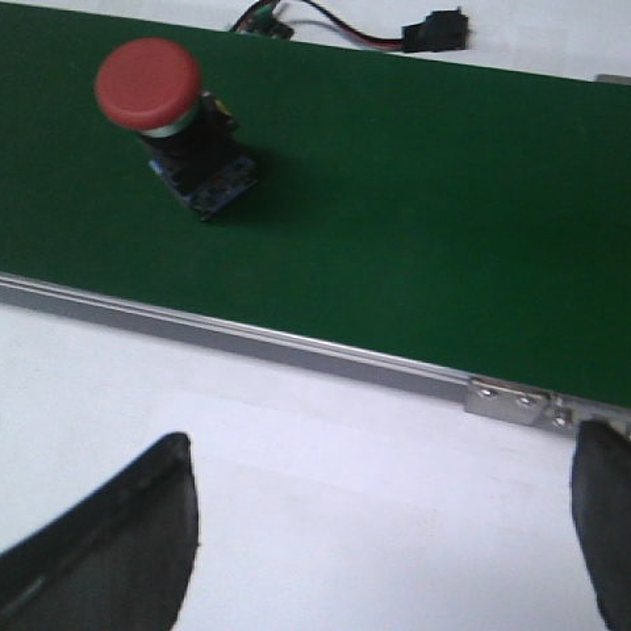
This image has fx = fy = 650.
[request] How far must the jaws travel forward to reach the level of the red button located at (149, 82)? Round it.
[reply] Looks like 14 cm.
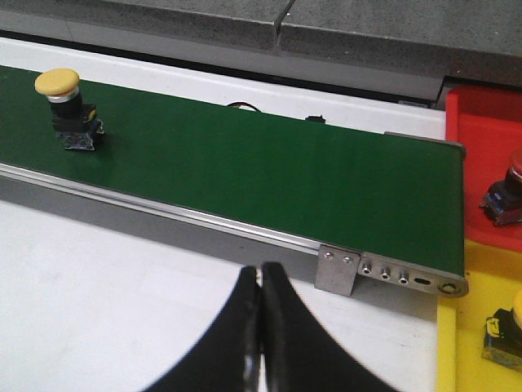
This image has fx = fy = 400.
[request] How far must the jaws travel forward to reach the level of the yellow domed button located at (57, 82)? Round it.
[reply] Looks like 28 cm.
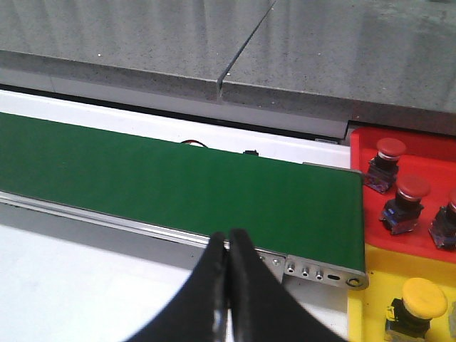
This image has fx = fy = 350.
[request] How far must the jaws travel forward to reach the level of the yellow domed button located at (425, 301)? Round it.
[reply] Looks like 15 cm.
